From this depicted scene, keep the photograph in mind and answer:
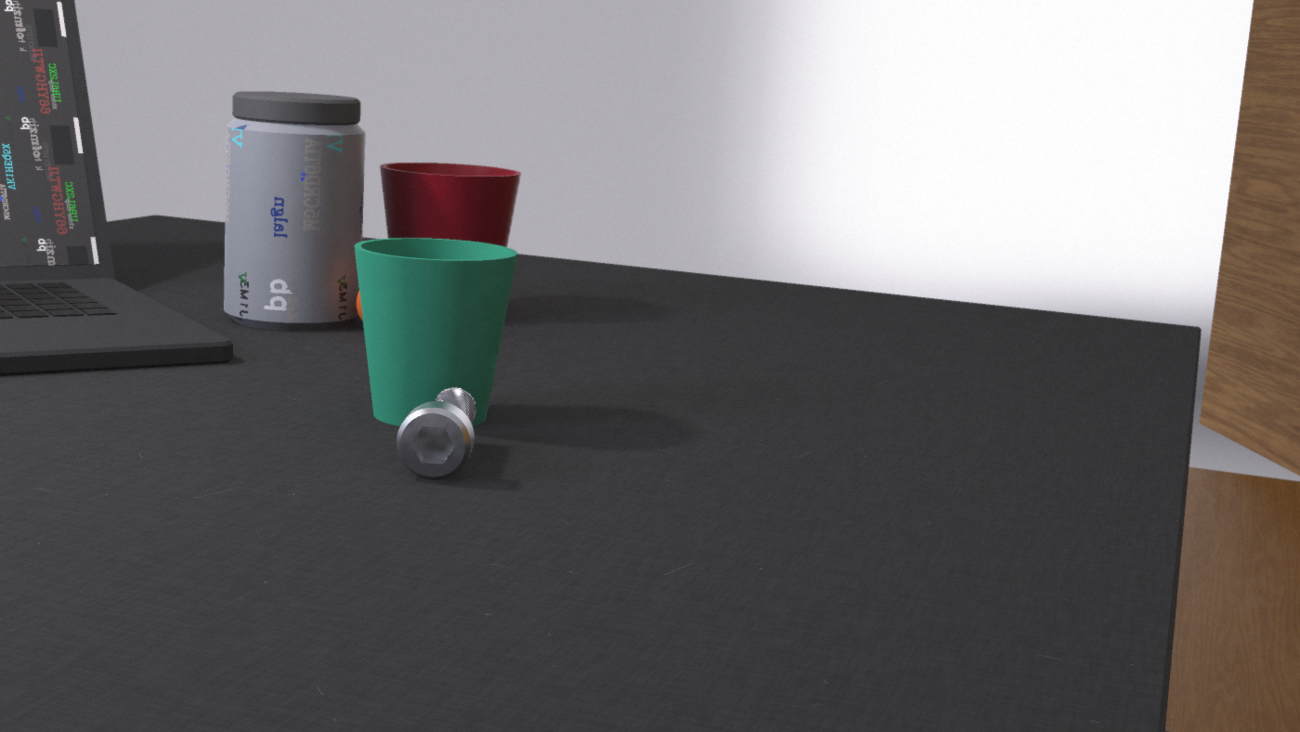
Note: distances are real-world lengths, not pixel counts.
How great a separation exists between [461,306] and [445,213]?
11.00 inches

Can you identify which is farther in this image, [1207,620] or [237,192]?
[1207,620]

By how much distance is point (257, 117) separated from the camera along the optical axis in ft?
3.257

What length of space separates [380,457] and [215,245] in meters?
0.668

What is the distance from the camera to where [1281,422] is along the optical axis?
500.7cm

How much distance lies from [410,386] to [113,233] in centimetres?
68.8

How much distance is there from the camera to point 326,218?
1006mm

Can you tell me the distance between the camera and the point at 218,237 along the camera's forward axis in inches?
55.24

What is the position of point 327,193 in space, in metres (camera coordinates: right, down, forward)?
(-0.190, -0.101, 1.003)

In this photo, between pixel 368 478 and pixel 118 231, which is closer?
pixel 368 478

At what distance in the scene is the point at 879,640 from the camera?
21.76 inches

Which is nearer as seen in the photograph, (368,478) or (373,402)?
(368,478)

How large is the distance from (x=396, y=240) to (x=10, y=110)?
39.6cm

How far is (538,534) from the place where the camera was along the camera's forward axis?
0.644 meters

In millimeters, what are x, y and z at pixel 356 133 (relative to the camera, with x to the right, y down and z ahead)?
(-175, -138, 1015)

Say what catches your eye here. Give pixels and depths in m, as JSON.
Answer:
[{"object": "jar", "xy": [292, 210], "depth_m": 0.997}, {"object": "bolt", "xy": [438, 436], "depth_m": 0.711}]

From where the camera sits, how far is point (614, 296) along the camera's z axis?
122.4 centimetres

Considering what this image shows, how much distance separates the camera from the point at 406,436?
70.4 cm
